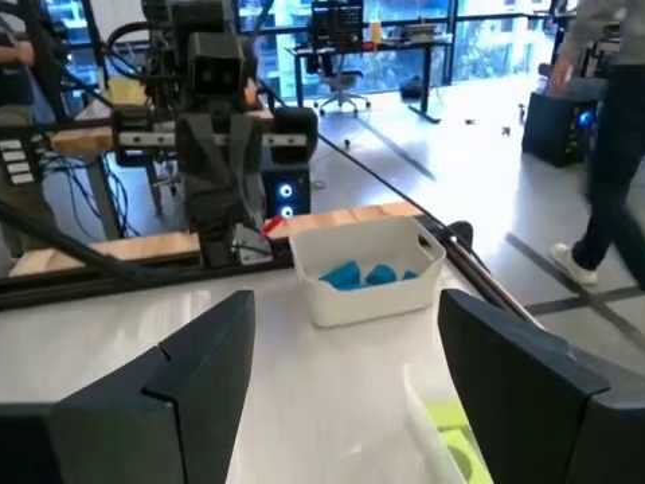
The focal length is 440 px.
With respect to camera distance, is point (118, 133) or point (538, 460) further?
point (118, 133)

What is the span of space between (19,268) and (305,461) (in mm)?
622

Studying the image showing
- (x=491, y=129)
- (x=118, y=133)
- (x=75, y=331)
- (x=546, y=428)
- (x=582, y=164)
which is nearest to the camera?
(x=546, y=428)

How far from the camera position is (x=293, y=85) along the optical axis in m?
4.363

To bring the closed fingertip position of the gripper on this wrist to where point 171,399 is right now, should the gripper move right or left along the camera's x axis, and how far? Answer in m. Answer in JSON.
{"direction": "left", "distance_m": 0.029}

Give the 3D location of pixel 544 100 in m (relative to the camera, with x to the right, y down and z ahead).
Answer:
(1.675, -1.069, 3.305)

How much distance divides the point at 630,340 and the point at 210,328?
2019mm

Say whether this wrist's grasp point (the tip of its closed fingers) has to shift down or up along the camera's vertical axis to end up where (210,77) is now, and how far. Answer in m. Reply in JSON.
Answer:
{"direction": "up", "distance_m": 0.159}

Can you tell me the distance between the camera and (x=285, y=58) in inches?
168.38

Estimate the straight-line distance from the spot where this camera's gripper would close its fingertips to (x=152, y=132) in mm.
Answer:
335

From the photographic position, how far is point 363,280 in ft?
2.170

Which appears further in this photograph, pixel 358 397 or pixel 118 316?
pixel 118 316

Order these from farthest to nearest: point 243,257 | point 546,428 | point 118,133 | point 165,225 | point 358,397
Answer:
point 165,225 > point 243,257 > point 358,397 > point 118,133 > point 546,428

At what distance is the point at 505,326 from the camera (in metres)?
0.085

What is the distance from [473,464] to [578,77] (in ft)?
12.943

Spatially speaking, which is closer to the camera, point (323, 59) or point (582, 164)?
point (582, 164)

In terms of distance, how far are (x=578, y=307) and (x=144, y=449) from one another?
2.129m

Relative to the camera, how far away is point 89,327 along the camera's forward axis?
0.605 m

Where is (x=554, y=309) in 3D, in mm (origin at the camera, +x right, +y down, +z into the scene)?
(970, 284, 1841)

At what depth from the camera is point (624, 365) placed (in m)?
1.561

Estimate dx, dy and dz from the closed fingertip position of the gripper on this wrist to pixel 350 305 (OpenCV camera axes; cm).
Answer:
(2.6, 6.3, 45.3)

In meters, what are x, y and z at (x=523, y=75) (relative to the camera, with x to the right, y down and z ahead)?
(2.087, -1.726, 4.555)

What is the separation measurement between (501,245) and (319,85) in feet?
9.272

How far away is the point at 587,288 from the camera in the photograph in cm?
196.8

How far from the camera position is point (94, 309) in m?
0.639

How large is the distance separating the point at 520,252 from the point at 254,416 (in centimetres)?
209.9

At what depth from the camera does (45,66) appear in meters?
1.595
